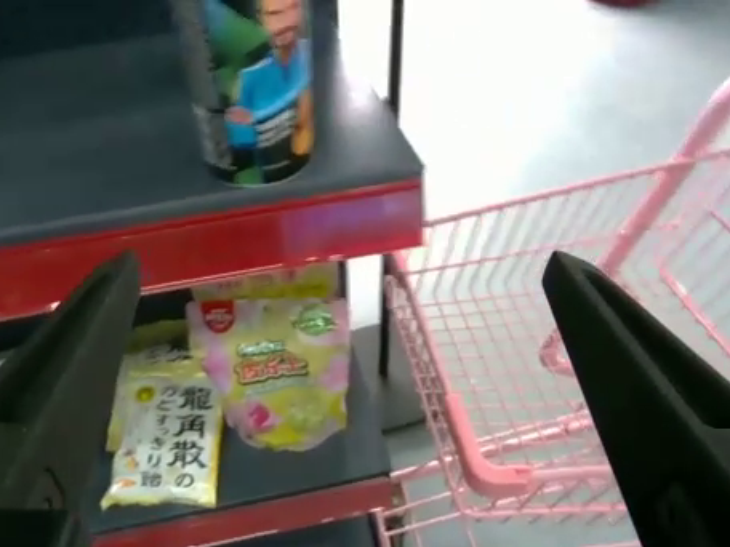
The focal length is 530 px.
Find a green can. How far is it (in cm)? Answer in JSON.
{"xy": [245, 37], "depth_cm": 23.8}
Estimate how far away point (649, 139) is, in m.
2.064
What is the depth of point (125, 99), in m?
0.409
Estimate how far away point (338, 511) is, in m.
0.620
